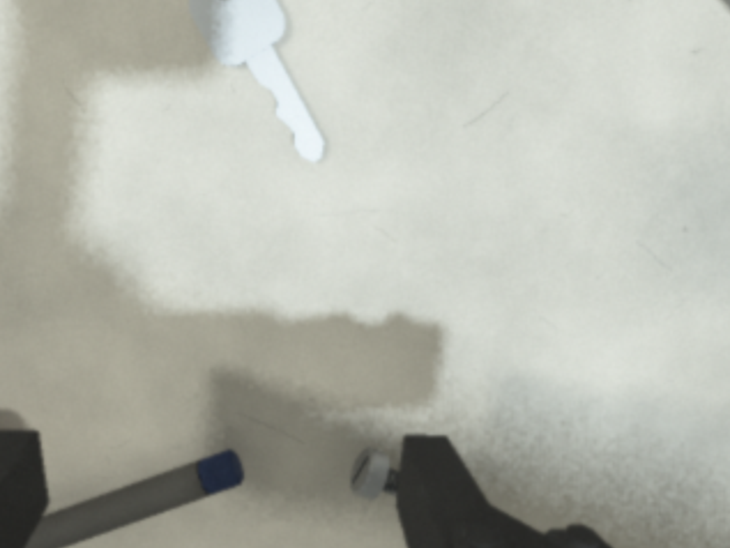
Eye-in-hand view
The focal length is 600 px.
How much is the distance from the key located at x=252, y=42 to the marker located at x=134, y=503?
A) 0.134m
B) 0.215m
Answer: A
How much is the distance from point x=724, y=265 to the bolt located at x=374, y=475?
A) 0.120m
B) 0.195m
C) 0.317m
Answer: A
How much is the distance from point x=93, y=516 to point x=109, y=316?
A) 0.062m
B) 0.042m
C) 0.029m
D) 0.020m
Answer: A
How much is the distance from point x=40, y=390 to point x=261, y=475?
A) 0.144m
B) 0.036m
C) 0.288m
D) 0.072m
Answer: D
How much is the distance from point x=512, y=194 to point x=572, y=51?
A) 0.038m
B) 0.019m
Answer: A
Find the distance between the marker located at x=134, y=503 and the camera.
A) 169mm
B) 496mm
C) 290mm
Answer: A
